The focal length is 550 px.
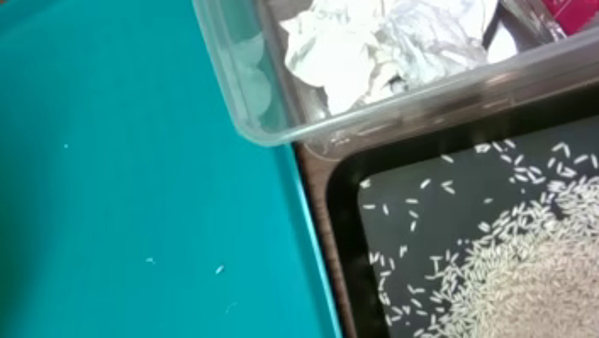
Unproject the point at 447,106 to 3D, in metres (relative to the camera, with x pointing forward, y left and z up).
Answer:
(0.312, -0.076, 0.032)

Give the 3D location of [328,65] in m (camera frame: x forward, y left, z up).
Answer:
(0.327, -0.015, 0.058)

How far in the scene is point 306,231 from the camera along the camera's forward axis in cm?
34.5

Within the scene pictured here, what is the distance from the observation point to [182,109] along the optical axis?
38.3cm

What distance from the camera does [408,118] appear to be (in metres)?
0.322

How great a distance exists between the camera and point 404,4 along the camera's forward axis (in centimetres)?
30.4

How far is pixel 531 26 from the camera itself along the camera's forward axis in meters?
0.296

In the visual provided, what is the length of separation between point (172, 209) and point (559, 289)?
235 millimetres

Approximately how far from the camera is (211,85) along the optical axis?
378 millimetres

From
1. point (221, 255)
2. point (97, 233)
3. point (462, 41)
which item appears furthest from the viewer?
point (97, 233)

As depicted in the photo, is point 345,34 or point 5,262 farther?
point 5,262

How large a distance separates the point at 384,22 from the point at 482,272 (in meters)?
0.145

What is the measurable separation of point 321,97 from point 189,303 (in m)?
0.162

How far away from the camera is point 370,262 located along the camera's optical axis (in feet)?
1.104

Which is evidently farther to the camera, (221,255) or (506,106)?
(221,255)

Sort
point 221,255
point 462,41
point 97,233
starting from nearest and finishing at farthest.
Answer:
point 462,41 < point 221,255 < point 97,233

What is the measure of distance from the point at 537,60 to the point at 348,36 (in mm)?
109

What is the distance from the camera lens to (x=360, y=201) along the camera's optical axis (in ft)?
1.123

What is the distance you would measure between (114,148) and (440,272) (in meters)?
0.239

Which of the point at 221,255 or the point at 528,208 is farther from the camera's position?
the point at 221,255

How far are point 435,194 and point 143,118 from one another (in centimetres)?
20.5

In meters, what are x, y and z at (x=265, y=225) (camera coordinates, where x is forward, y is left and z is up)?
(0.356, 0.023, -0.036)

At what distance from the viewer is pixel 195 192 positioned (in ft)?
1.226
